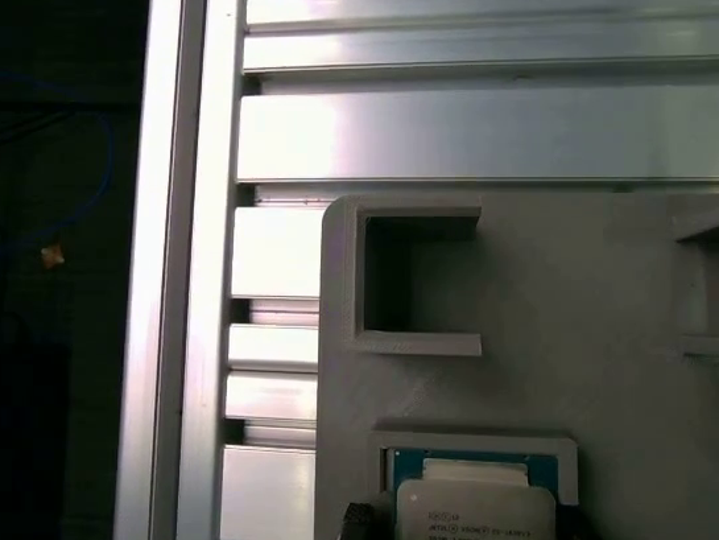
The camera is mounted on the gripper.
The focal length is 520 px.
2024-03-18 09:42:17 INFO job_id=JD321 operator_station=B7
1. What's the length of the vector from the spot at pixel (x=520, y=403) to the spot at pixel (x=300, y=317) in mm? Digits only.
75
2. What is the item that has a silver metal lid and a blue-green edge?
It is a computer processor.
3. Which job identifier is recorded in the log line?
The recorded job identifier is JD321.
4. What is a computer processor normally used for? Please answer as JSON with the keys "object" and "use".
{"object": "computer processor", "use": "executing program instructions in a computer"}
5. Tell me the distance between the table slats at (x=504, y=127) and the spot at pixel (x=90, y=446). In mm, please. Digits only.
1137
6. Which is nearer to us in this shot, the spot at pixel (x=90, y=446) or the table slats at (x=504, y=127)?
table slats at (x=504, y=127)
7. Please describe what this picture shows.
The picture shows a computer processor in a grey fixture that rests on a silver, grooved metal surface, with a dark area to the left.
